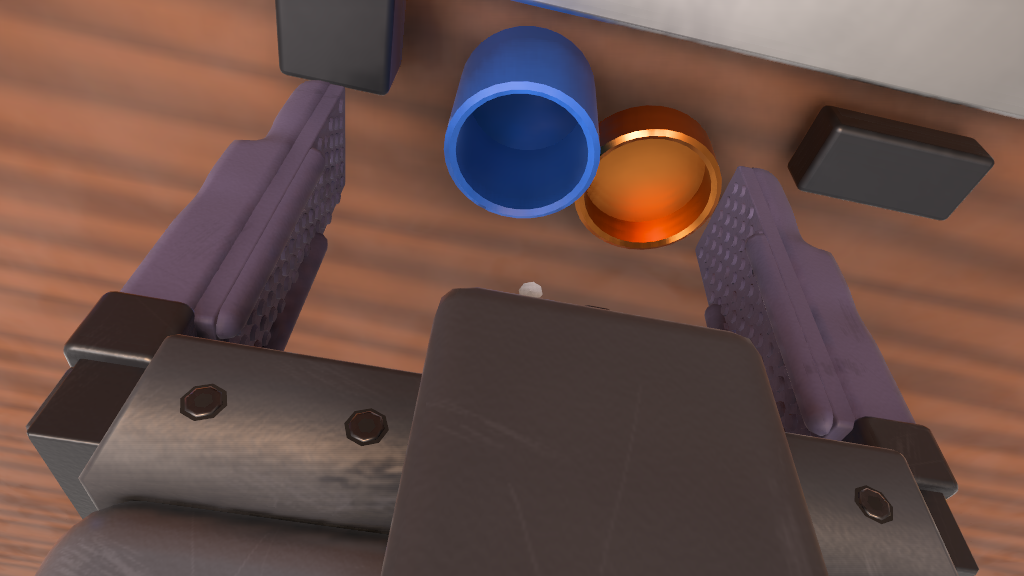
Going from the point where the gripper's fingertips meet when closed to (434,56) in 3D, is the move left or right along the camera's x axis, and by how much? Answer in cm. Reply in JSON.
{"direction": "left", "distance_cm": 2.8}

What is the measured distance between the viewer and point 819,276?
12.1cm

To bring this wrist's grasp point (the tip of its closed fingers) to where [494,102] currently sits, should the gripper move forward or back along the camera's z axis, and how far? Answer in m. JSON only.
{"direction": "forward", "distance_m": 0.026}

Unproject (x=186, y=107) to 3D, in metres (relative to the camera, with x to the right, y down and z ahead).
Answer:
(-0.102, -0.056, 0.192)

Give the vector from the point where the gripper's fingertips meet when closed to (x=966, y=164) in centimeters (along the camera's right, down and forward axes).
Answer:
(11.9, -0.5, 1.4)

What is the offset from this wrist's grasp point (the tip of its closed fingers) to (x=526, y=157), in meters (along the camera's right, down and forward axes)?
(-0.001, -0.011, 0.033)

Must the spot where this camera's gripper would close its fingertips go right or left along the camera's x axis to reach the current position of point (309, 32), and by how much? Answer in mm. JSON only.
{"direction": "left", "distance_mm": 55}

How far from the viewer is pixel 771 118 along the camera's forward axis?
0.183 meters

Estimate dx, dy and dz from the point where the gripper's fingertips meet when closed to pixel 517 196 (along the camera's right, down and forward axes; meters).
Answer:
(-0.004, 0.003, 0.018)

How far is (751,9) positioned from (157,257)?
14.4cm

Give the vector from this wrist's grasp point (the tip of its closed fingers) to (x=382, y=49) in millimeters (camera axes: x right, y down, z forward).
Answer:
(-37, -29, -6)

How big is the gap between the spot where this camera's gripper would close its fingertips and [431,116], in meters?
0.051

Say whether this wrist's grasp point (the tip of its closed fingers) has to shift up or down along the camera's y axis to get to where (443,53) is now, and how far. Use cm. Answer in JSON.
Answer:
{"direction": "up", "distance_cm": 3.8}

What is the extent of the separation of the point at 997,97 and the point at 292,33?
0.184 meters

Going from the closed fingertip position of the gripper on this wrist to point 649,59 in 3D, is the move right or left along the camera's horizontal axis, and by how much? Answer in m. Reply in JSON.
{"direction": "right", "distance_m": 0.033}

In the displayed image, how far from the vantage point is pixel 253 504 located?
2.38 inches

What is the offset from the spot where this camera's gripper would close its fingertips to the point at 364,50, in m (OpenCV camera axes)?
(-0.042, -0.029, -0.005)

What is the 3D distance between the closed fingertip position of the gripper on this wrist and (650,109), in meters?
0.049

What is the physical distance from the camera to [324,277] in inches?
9.42
